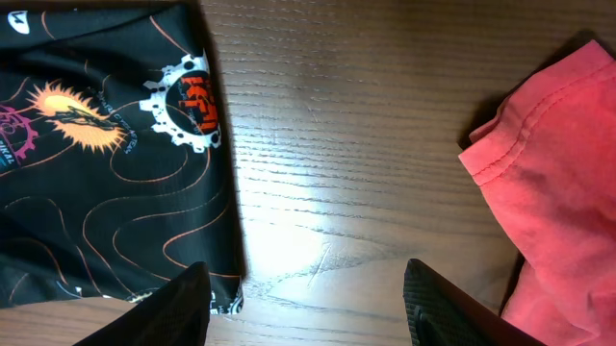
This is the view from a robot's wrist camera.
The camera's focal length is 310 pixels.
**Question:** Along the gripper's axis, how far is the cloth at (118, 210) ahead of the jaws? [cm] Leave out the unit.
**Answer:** 7.2

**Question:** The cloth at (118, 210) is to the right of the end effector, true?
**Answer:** No.

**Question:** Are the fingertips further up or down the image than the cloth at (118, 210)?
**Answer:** Down.

